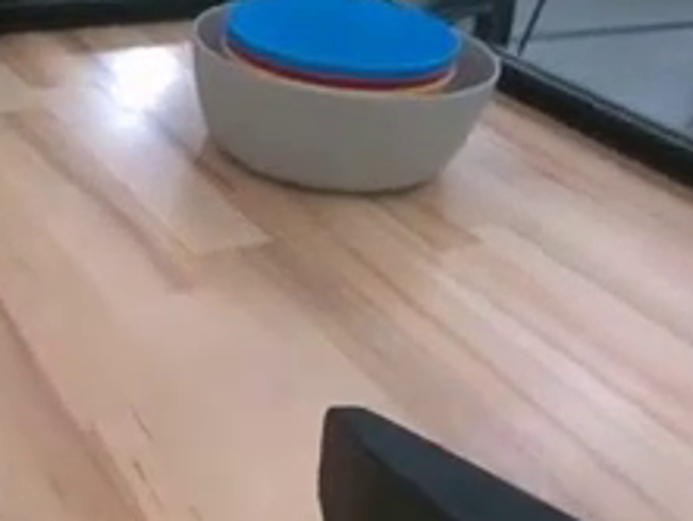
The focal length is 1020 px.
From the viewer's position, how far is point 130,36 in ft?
2.271

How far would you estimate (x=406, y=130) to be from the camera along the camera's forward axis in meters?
0.514

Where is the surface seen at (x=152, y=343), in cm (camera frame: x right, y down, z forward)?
(-7.4, 3.2, 38.7)

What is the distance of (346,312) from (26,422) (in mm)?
150

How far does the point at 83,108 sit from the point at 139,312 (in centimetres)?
21.1

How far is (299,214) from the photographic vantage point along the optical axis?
0.502 metres

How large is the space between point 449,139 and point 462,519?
0.463m

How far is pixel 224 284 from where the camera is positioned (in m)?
0.434

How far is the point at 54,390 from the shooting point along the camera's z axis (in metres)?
0.350

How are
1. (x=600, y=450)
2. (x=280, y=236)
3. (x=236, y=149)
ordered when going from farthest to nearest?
(x=236, y=149)
(x=280, y=236)
(x=600, y=450)

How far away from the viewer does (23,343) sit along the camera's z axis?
37.0 cm

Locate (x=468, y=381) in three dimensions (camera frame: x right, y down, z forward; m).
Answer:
(0.043, 0.046, 0.408)

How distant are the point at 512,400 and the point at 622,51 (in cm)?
367.4

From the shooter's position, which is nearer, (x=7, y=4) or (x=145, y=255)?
(x=145, y=255)

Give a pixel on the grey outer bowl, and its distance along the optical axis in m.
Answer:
(337,133), 0.505 m

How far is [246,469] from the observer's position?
0.338m

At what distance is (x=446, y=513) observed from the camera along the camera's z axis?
83 millimetres

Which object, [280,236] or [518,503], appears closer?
[518,503]
